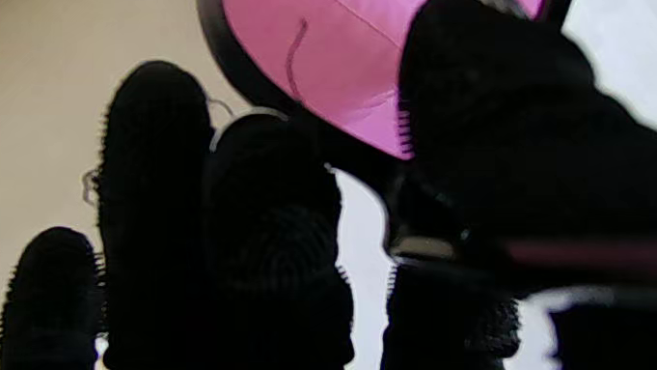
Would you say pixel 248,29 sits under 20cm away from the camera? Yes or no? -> No
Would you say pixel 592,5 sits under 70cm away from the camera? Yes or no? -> Yes
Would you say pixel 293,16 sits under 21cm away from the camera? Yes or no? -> No
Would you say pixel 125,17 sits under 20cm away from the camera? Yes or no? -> No
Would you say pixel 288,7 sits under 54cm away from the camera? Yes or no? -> Yes
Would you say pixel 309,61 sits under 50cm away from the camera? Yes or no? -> Yes
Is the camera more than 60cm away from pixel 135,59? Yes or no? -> No
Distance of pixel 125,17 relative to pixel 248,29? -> I'd say 8.0cm.
